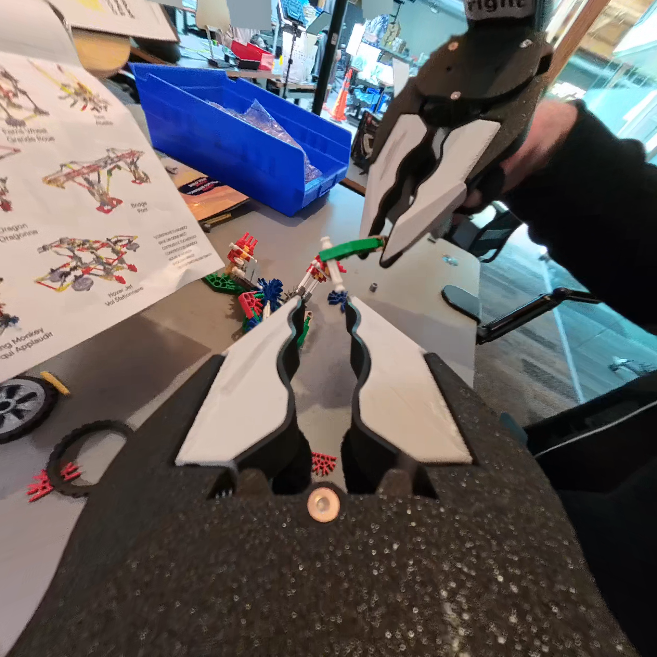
> Does the surface at 370,325 lie farther from the camera than the surface at 620,165?
Nope.
> Tell me if the surface at 22,97 is farther away than the surface at 529,337.
Nope.
> What's the depth of the surface at 643,110 in this frame? (in mm)
3277 millimeters.
> The surface at 208,621 closer than the surface at 22,602?
Yep.
